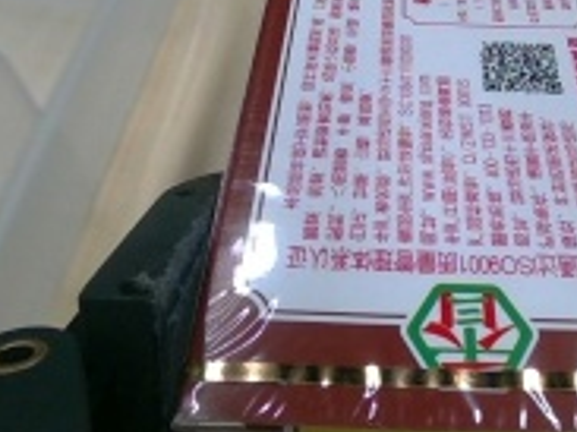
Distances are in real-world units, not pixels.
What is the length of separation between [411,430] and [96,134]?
0.142m

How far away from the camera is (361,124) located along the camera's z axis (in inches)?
3.55

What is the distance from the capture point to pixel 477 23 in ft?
0.335

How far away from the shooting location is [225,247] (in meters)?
0.081

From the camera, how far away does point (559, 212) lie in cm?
7.9

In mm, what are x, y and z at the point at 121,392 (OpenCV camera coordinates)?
(-16, 17, 71)

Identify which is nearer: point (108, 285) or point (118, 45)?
point (108, 285)

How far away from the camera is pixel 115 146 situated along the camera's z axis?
20.9cm

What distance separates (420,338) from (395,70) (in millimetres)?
42

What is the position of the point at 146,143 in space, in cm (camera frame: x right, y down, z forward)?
(-4.2, -2.2, 21.3)

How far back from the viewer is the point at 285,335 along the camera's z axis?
0.073m

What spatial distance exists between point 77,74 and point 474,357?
121 mm

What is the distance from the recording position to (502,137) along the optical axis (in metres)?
0.087

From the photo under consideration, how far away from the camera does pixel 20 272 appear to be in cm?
15.5

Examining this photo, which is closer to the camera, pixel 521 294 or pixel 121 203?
pixel 521 294

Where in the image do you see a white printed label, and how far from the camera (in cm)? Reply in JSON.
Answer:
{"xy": [455, 99], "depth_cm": 9.2}

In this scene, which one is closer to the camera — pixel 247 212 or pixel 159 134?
pixel 247 212
